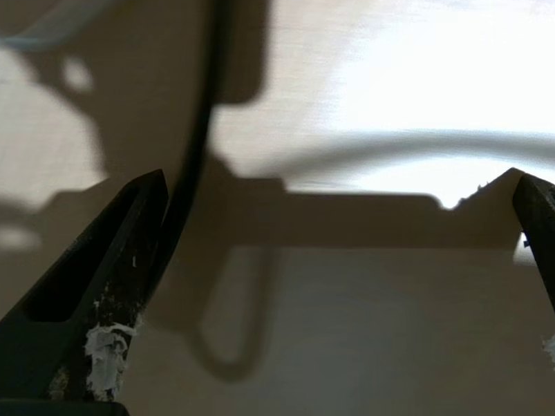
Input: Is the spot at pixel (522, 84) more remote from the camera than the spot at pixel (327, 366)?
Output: no
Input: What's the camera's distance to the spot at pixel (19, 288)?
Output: Approximately 5.8 in.
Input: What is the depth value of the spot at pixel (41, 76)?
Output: Maybe 5.1 in.
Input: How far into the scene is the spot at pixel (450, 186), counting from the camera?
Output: It's roughly 5.1 in from the lens.
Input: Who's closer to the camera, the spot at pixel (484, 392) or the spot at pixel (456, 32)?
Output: That's the spot at pixel (456, 32).
